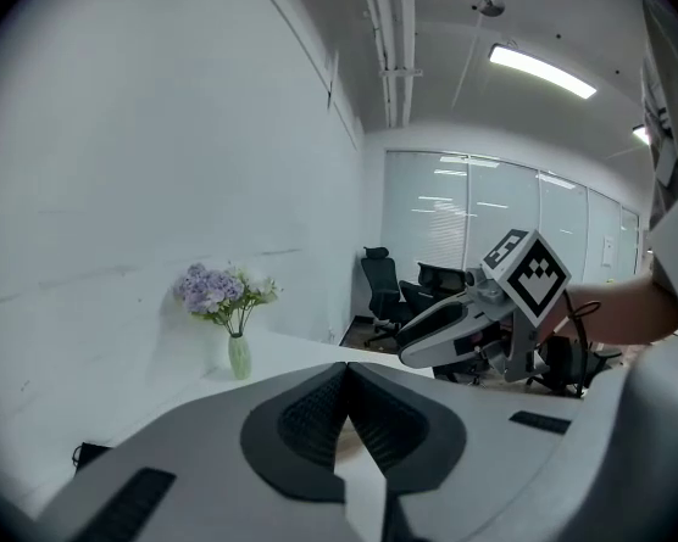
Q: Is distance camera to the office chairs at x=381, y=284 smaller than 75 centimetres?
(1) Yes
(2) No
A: (2)
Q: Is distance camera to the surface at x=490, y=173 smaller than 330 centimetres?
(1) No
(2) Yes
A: (2)
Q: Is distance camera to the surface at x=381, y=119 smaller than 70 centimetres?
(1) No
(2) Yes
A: (1)
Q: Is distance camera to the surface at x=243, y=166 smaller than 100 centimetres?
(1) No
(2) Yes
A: (2)
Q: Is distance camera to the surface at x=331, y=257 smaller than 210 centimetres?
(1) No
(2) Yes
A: (2)
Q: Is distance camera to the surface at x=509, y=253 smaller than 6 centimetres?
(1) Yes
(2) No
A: (2)
